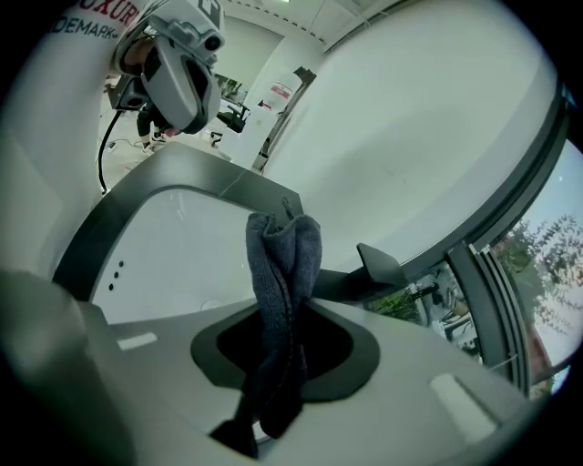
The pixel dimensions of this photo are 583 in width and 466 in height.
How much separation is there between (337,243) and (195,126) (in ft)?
1.170

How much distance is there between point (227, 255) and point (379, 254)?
0.264 m

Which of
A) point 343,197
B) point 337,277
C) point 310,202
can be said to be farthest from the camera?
point 310,202

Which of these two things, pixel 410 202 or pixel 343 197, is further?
pixel 343 197

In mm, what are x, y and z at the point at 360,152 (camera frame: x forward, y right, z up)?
(370, 226, 240)

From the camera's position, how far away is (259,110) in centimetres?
113.3

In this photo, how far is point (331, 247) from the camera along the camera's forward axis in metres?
0.365

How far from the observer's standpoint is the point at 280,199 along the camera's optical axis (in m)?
0.451

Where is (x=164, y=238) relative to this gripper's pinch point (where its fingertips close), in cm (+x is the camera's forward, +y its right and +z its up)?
(10.1, -22.5, 3.6)

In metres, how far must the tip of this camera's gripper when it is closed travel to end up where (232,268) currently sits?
0.188

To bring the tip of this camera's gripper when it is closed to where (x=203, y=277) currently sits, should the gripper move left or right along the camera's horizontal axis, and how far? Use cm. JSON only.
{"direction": "left", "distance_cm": 14.7}

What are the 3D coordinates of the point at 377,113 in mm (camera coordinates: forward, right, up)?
(334, 304, 392)

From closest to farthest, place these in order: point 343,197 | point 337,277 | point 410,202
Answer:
point 337,277
point 410,202
point 343,197

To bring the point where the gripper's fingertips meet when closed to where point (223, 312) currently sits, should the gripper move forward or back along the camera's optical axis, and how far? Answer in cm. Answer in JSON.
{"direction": "back", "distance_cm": 3.5}

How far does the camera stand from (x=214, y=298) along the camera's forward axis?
0.705ft

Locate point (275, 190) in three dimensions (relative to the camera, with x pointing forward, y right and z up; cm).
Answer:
(46.5, -4.3, 13.3)

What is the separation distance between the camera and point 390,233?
0.774 feet

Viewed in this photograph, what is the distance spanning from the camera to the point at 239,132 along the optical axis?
1.610m

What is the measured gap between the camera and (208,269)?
232 mm

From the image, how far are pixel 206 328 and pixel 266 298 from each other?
0.042m

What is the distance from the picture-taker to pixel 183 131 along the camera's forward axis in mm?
80

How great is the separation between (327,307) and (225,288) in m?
0.214

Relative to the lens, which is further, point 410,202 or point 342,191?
point 342,191

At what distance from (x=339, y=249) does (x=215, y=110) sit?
1.154 feet

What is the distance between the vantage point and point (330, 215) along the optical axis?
0.406m

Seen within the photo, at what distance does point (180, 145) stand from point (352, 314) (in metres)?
0.575

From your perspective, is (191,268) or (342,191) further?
(342,191)
